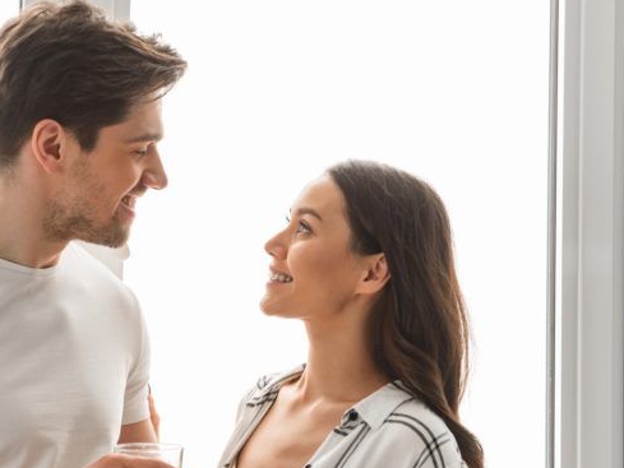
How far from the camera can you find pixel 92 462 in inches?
62.2

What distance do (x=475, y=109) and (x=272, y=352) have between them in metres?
0.60

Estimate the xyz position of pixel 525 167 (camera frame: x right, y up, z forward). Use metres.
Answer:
(0.40, 0.12, 2.24)

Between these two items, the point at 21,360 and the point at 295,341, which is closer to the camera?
the point at 21,360

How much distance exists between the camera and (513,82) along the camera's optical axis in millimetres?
2252

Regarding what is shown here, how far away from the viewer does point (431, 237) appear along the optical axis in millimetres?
1795

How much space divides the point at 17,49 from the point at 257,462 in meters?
0.71

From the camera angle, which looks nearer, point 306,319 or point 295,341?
point 306,319

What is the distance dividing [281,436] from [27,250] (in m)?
0.48

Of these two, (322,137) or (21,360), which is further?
(322,137)

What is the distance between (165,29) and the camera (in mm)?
2123

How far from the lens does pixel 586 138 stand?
2.21 m

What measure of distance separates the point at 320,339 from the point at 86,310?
1.20 feet

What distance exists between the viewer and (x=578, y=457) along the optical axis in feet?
7.03

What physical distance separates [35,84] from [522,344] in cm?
105

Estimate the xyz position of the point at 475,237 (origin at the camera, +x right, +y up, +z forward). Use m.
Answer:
(0.31, -0.01, 2.21)

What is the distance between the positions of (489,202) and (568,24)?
1.18 feet

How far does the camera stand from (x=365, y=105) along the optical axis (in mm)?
2175

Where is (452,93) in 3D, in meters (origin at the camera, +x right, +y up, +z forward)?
(0.26, 0.26, 2.22)

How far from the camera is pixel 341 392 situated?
1.78 m

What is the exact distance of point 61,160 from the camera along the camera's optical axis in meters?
1.66
